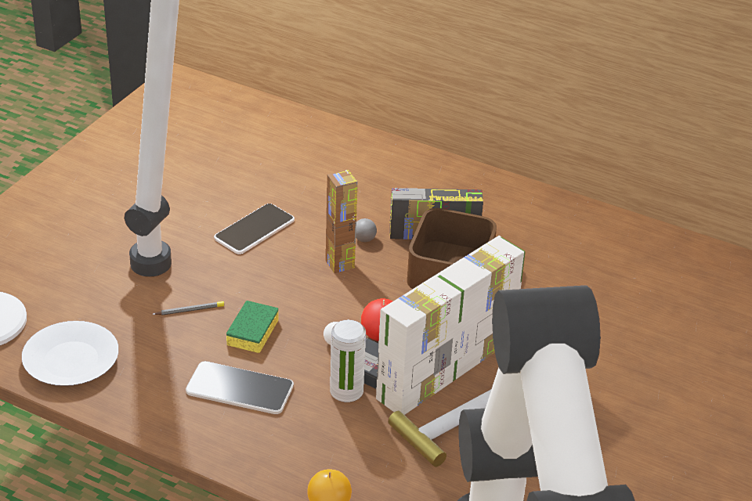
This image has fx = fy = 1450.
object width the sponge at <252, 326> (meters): 0.06
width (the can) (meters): 0.05
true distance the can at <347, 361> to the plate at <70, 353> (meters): 0.47
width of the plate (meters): 0.15
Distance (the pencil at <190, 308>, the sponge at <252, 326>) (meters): 0.13
